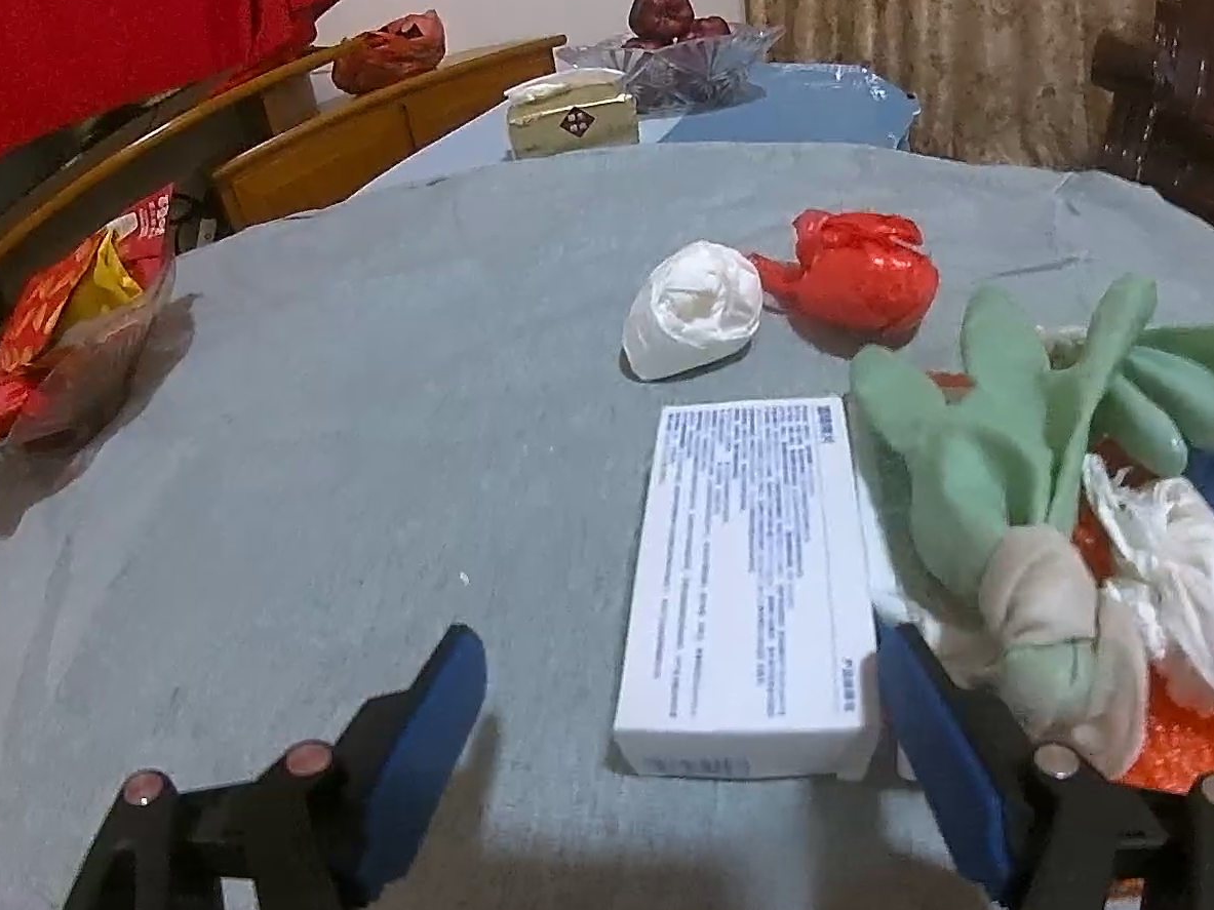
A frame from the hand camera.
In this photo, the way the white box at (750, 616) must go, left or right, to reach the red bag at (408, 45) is left.
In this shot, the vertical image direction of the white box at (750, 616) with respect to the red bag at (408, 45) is down.
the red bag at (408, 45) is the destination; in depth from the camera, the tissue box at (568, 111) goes farther
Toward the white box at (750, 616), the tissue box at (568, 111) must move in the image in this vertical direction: down.
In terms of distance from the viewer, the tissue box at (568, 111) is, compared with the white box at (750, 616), farther.
